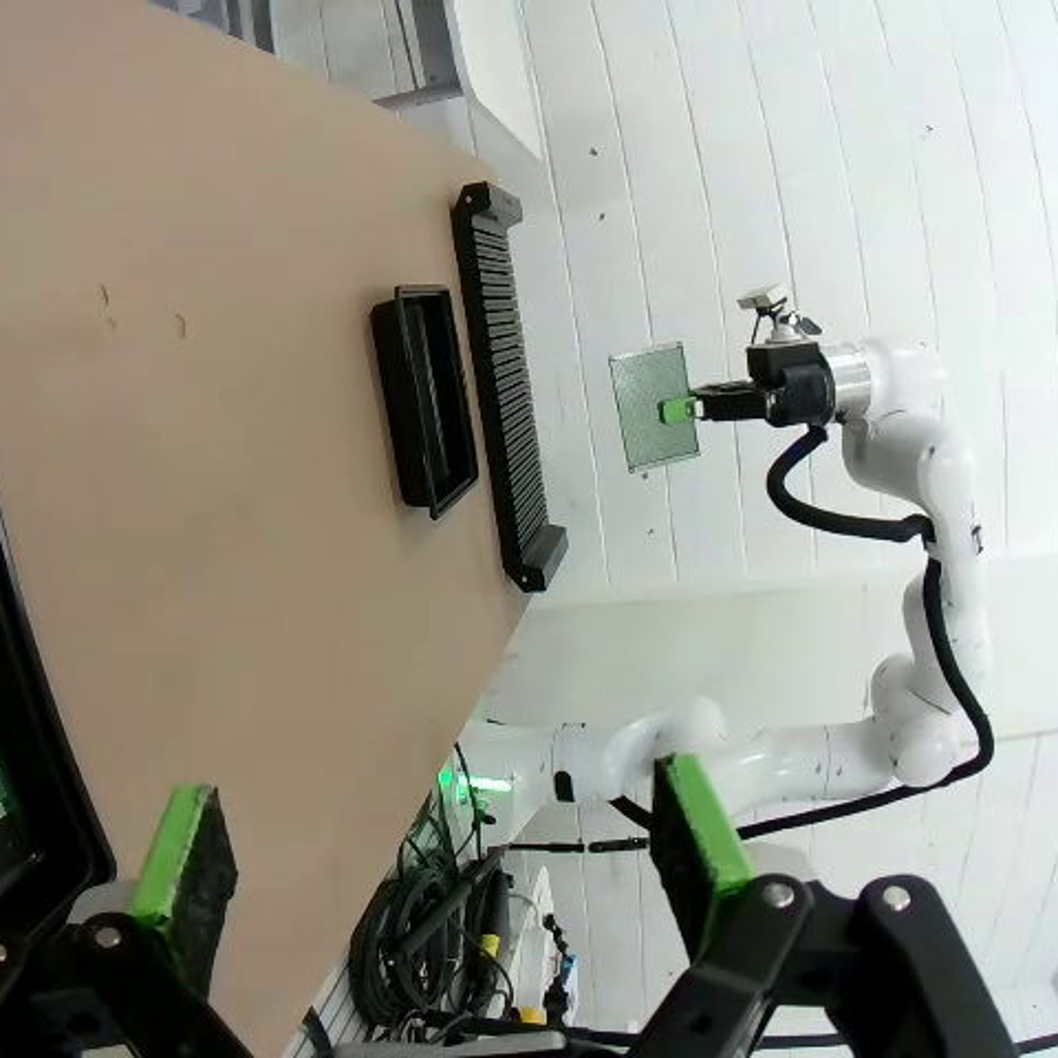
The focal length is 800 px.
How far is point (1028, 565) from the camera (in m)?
1.769
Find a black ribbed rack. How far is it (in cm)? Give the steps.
Position in the image: (488, 210)
Endpoints: (482, 184), (538, 588)
Size in pixels = sqrt((538 - 482)^2 + (588 - 184)^2) = 408 px
Actual size: about 47.4 cm
Depth = focal length * actual size / size in pixels = 800 * 47.4 / 408 = 92.9 cm
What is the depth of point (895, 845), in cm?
214.3
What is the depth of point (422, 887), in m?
0.909
